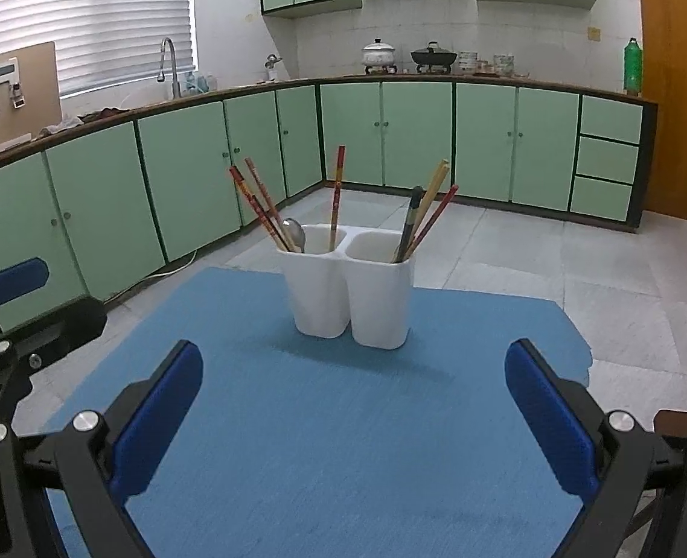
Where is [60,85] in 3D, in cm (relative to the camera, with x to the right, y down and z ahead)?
(-145.6, -92.0, 126.2)

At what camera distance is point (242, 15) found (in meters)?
2.078

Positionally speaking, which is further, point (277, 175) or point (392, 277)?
point (277, 175)

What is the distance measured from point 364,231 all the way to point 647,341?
1232 mm

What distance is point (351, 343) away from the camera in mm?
447

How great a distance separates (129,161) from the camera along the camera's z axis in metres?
1.292

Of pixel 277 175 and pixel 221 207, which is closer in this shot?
pixel 221 207

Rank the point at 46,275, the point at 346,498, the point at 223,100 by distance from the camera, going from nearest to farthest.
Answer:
the point at 46,275, the point at 346,498, the point at 223,100

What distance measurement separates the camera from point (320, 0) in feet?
6.438

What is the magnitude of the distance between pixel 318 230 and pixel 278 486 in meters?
0.291

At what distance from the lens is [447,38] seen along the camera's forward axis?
2.079 m

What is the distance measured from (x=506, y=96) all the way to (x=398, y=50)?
1.033m

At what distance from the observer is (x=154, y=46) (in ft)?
5.390

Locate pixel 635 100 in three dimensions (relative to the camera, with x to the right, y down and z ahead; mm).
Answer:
(1515, -878, 1291)

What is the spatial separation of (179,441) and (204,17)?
2.495m

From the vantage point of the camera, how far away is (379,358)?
420mm

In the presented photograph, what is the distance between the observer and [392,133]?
7.050 ft

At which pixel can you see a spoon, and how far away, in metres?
[295, 233], 0.434 metres

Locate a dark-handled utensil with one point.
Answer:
(409, 221)
